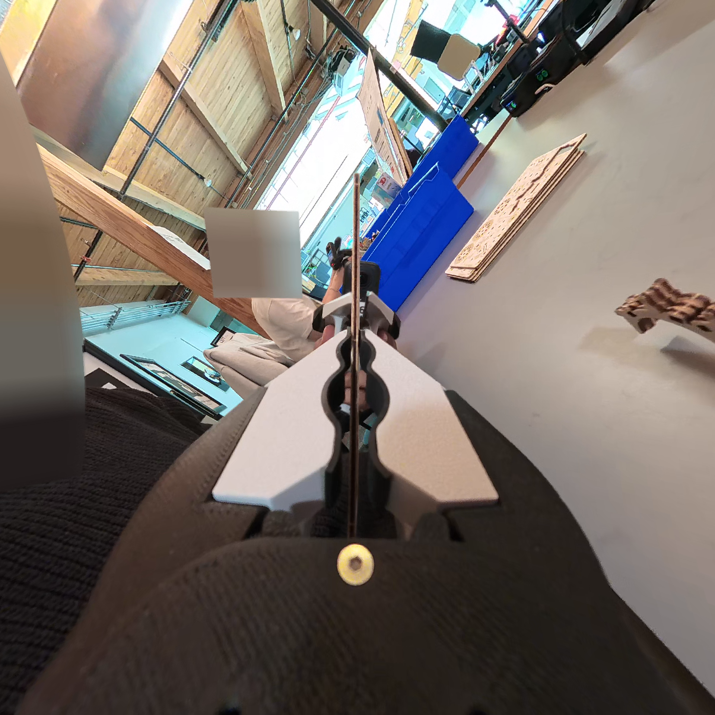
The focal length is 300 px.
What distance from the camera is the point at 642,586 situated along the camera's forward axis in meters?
0.099

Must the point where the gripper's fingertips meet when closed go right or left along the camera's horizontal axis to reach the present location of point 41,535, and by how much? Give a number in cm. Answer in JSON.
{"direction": "left", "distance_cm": 18.5}

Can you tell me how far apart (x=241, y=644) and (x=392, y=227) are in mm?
547

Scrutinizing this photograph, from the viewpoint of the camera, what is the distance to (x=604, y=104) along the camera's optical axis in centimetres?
34.1

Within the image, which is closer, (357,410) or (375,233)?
(357,410)

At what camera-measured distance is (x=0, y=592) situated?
0.149 meters

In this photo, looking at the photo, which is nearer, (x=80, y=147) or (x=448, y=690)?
(x=448, y=690)

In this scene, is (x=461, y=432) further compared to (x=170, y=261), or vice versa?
(x=170, y=261)

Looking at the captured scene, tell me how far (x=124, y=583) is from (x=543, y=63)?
86.9 cm

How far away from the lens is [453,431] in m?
0.080

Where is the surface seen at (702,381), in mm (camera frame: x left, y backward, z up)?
(-136, -118, -9)

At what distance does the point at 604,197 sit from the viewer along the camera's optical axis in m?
0.240

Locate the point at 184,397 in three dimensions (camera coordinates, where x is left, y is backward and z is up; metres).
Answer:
(0.514, -0.893, -0.119)

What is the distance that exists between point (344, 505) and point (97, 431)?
22.4 cm

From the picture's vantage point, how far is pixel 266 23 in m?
3.577

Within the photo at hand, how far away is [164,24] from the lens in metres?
1.831

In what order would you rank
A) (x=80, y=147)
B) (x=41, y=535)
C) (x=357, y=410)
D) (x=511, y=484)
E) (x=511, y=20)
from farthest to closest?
(x=80, y=147)
(x=511, y=20)
(x=41, y=535)
(x=357, y=410)
(x=511, y=484)

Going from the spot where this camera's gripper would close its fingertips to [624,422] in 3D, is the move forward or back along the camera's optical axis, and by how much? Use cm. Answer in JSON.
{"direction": "back", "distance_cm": 2.0}

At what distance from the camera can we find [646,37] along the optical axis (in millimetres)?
350

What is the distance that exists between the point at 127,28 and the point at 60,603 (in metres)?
2.881

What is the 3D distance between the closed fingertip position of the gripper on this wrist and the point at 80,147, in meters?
2.734

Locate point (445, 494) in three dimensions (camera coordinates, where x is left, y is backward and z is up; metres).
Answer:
(-0.019, -0.065, -0.030)

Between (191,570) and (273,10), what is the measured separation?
6.070 metres

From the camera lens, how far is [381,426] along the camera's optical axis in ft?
0.267

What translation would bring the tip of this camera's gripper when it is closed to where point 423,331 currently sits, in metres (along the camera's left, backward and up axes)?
(-0.087, -0.242, 0.020)

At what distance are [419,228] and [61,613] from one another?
1.889 feet

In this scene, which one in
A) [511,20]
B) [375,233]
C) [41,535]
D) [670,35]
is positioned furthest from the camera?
[511,20]
